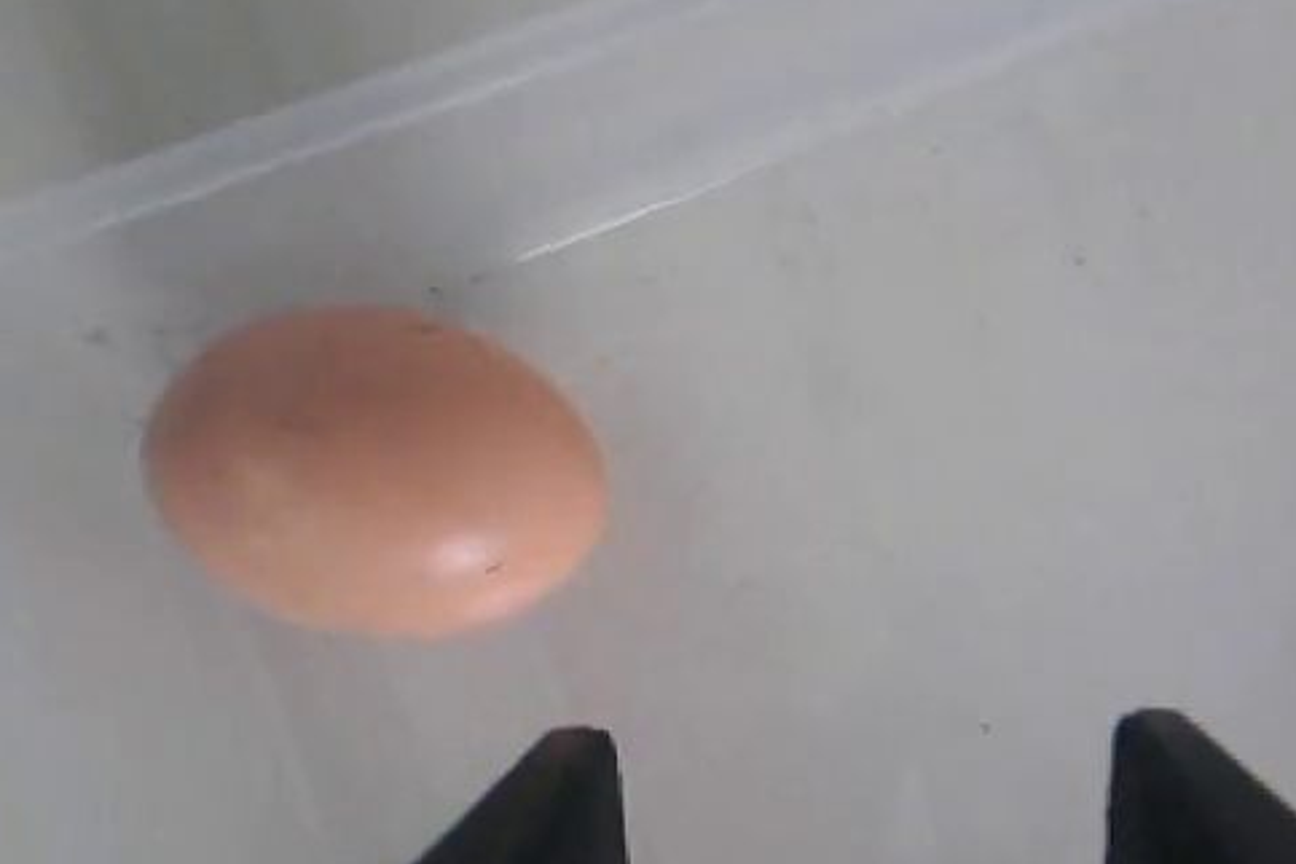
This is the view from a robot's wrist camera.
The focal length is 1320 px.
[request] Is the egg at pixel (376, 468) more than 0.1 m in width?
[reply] nope
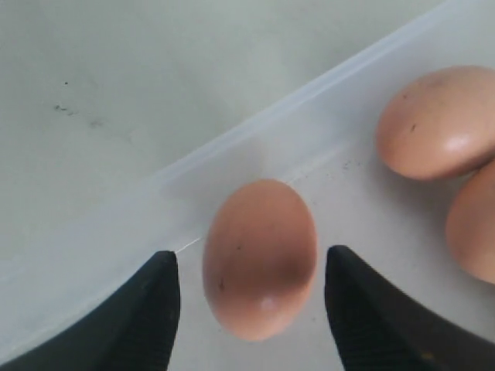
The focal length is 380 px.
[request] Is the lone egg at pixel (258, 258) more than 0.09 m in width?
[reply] nope
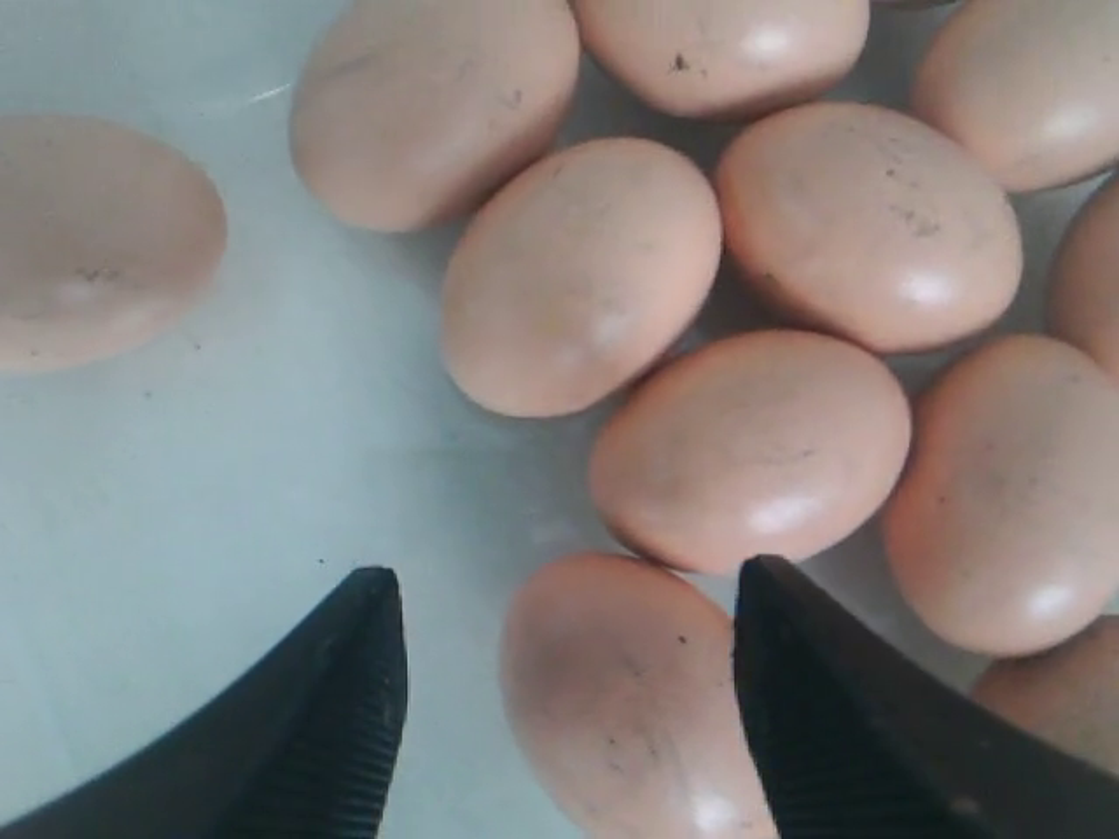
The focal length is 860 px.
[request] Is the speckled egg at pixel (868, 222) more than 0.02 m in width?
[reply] yep
